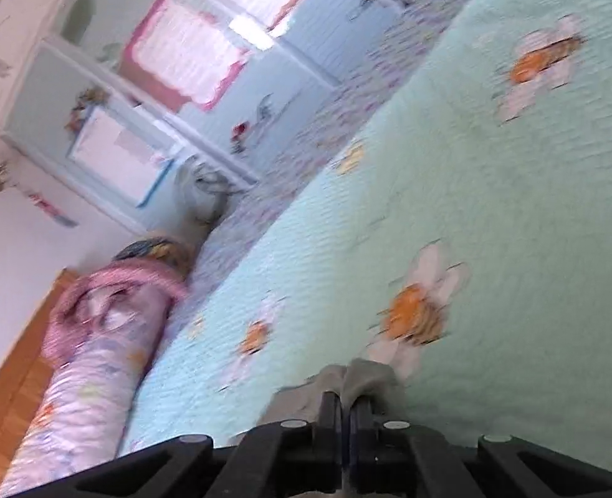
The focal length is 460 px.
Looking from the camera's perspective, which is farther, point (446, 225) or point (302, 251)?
point (302, 251)

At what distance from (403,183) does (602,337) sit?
15.30 inches

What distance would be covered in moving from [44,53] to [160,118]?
87.2 centimetres

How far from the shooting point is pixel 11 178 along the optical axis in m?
2.36

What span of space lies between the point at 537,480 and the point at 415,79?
2.797ft

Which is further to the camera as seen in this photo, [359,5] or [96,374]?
[359,5]

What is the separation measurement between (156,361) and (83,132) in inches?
69.52

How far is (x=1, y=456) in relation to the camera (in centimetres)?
126.1

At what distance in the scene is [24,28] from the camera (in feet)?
7.08

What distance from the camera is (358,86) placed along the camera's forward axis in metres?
1.23

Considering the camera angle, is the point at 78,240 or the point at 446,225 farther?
the point at 78,240

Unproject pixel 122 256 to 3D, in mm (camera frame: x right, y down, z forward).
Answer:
(-727, 17, 1741)

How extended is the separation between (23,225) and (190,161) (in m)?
1.03

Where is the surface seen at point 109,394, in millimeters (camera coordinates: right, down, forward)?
(-585, 412, 1235)

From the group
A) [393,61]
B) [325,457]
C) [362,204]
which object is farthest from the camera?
[393,61]

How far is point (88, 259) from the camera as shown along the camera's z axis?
238.3 cm

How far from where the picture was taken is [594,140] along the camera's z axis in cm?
30.9

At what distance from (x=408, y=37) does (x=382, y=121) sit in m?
0.45

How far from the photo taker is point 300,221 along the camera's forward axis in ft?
2.91

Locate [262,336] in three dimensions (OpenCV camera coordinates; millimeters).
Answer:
(-67, 131, 693)

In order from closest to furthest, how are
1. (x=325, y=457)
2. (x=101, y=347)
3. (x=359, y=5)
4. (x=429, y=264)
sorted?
(x=325, y=457) < (x=429, y=264) < (x=101, y=347) < (x=359, y=5)

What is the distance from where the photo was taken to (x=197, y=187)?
2.71 meters

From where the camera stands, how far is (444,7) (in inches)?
40.03
